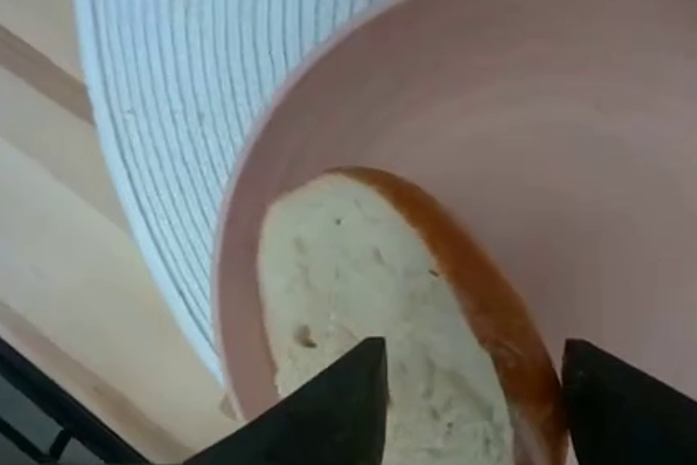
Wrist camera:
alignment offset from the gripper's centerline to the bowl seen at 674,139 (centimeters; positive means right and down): [5.0, -4.0]
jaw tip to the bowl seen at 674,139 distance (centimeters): 7.4
